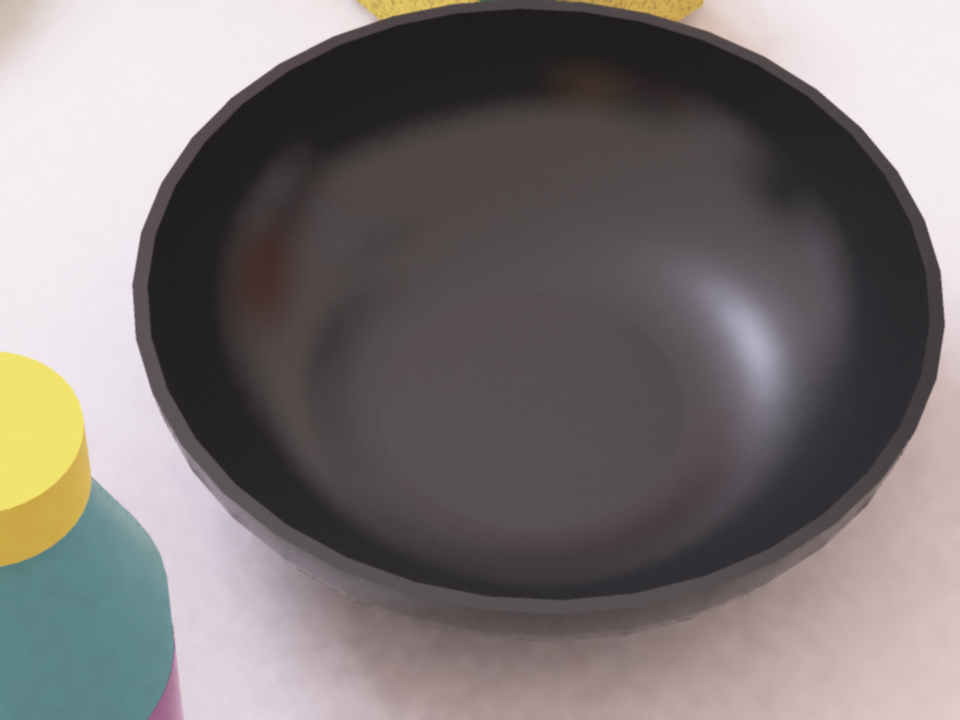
Estimate the distance between the camera and the bowl at pixel (537, 317). Reply in plain English. -> About 60.1 centimeters.
What's the straight distance from the bowl at pixel (537, 317) over to the spot at (395, 61)? Reply in plain English. -> They're about 6.3 centimeters apart.
Could you tell me how far apart the spot at (868, 627) and the spot at (855, 259) really are? Reply in plain English. -> About 7.9 centimeters apart.
The spot at (52, 490) or the spot at (395, 61), farther from camera? Reply in plain English. -> the spot at (395, 61)
Checking: how far is the spot at (868, 627) from my camera right now? Reply in plain English. -> 55.7 centimeters from the camera.
Tell me how far it is between the spot at (354, 498) and the spot at (176, 585). Reply in plain English. -> I get 4.0 centimeters.
